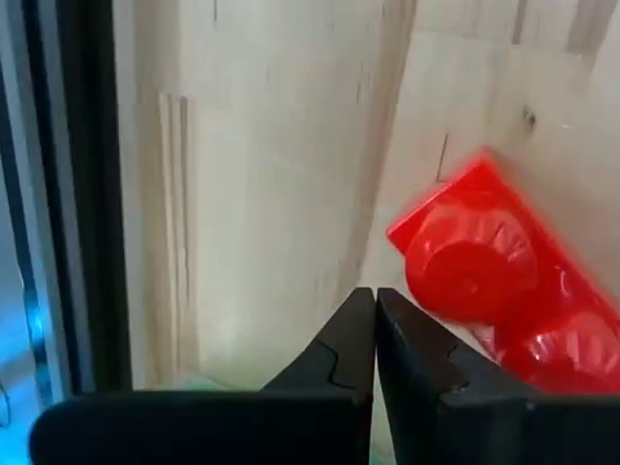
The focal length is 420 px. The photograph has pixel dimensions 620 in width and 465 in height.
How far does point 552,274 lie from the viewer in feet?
0.293

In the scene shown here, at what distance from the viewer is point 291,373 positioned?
0.063 m

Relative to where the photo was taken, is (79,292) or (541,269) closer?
(541,269)

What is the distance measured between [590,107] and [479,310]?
5.5 cm

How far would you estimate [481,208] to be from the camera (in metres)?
0.091

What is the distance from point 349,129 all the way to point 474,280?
5.5 centimetres

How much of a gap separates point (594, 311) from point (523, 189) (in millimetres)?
34

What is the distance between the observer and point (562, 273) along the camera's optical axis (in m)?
0.089

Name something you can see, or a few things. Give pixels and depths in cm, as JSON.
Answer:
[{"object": "small red two-stud block", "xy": [505, 291], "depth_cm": 8.5}]

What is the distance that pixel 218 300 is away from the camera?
15.7cm

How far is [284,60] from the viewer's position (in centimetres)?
11.8

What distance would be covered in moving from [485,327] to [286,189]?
0.070 metres

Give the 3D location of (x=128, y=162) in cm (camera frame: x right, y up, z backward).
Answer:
(-6.3, 2.5, -15.1)

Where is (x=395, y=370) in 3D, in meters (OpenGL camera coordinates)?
(0.017, -0.026, -0.079)

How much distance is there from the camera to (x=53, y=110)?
0.463ft

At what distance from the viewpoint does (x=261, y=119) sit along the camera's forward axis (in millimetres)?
127

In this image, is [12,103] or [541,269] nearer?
[541,269]

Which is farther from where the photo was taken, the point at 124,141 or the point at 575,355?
the point at 124,141
